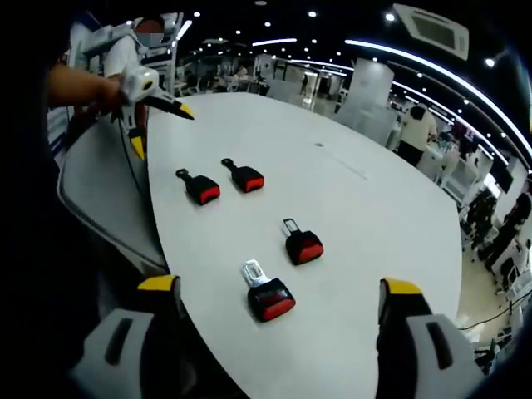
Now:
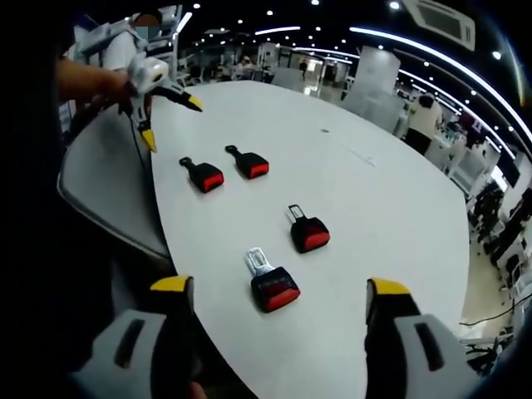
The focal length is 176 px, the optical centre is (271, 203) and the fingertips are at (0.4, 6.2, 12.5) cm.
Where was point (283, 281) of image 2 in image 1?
[278, 292]
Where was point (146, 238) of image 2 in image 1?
[143, 246]
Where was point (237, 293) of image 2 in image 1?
[234, 303]
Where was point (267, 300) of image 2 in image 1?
[264, 310]
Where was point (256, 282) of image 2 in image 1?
[253, 293]
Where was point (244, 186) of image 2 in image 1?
[240, 200]
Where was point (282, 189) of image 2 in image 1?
[276, 202]
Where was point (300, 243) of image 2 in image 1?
[295, 255]
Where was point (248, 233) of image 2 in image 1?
[244, 246]
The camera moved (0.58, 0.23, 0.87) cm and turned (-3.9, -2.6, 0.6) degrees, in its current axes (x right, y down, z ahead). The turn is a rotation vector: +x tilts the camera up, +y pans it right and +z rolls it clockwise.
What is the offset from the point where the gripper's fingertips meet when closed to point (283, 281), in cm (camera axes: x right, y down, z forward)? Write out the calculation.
Same point in image 1: (278, 292)
Lens distortion: small
Corrected for the turn = (278, 292) rotated by (3.9, 2.6, -0.6) degrees = (287, 278)
Parallax in x = 287 - 283 = 4 px, too small to triangulate
Depth ≈ 19.6 cm
Right of the camera ≈ 1.3 cm
Down from the camera ≈ 9.4 cm
From the fingertips = (right, down, depth) - fingertips = (1.3, 9.4, 19.6) - (0.4, 6.2, 12.5) = (0.9, 3.2, 7.1) cm
Would closing now pinch that exact spot? no
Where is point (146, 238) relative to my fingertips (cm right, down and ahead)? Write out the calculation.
Same point in image 1: (143, 246)
Lens distortion: too large to triangulate
Depth ≈ 20.7 cm
Right of the camera ≈ -18.3 cm
Down from the camera ≈ 5.1 cm
From the fingertips = (right, down, depth) - fingertips = (-18.3, 5.1, 20.7) - (0.4, 6.2, 12.5) = (-18.7, -1.1, 8.2) cm
Would closing now pinch that exact spot? no
